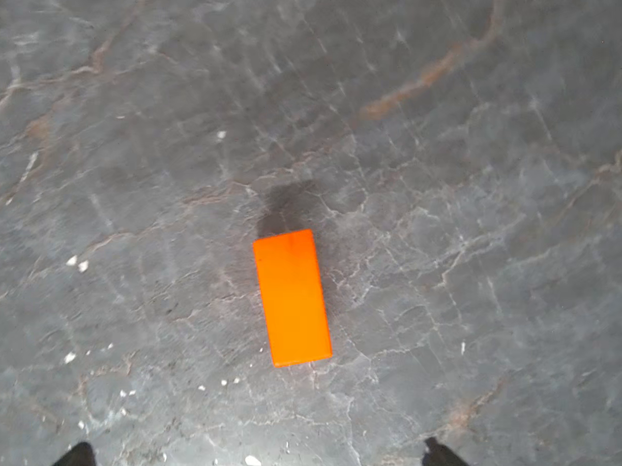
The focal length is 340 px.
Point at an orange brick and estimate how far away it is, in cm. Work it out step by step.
Pixel: (292, 297)
Endpoints: (262, 303), (323, 293)
Span in pixels = √((323 − 262)² + (303 − 293)²) = 62 px
True span ≈ 3.0 cm
Distance = focal length × true span / span in pixels = 340 × 3.0 / 62 = 16.5 cm
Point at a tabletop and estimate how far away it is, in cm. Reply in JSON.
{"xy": [7, 170], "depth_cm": 19.9}
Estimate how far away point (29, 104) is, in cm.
19.6
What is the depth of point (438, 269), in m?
0.190
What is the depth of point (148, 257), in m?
0.197
